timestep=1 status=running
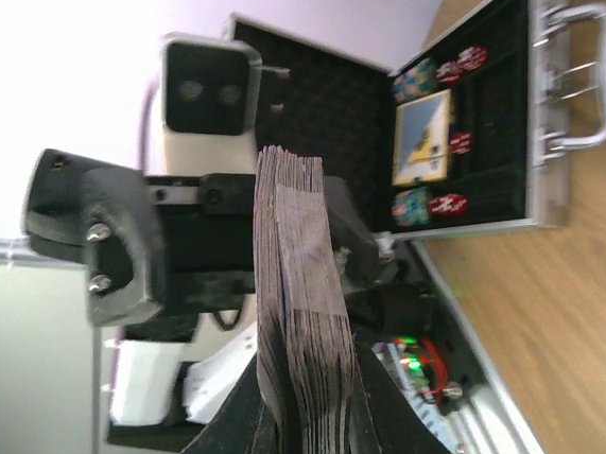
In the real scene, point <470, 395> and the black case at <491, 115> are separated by 0.252 m, point to point.
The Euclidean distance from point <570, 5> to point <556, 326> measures 0.246 m.
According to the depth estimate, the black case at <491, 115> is 0.369 m from the camera.
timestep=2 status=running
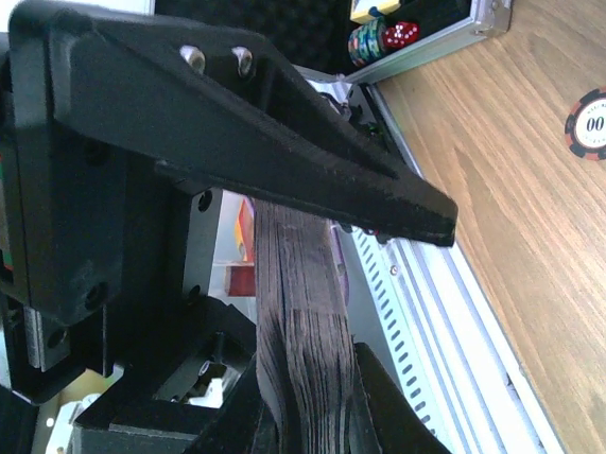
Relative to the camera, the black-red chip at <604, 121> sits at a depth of 0.217 m.
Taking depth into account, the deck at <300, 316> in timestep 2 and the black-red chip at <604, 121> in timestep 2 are 0.227 m apart.
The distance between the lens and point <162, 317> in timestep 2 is 0.156 m.
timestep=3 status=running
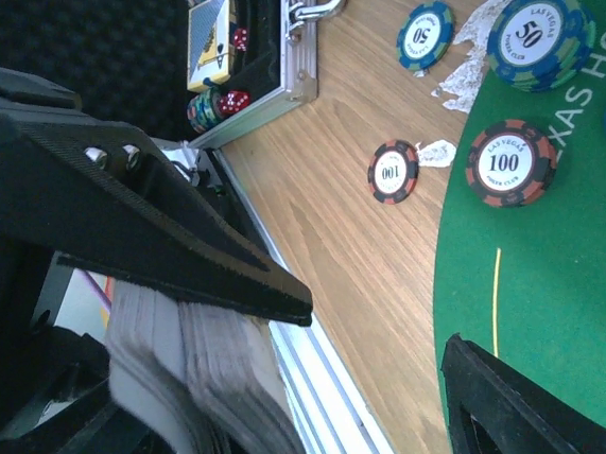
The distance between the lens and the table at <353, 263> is 0.288 m.
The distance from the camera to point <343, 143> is 0.302 m.
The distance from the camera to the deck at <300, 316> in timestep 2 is 0.078 m.
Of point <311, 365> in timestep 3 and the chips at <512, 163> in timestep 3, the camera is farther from point <311, 365> in timestep 3.
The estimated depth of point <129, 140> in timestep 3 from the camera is 0.115 m.
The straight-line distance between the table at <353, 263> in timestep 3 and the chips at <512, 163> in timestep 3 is 0.130 m.
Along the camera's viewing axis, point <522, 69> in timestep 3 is 0.179 m out.
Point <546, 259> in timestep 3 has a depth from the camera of 0.182 m.
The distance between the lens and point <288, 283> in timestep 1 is 0.080 m.
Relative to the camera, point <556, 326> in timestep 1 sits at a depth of 0.294 m.
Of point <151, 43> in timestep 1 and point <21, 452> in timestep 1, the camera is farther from point <21, 452> in timestep 1.
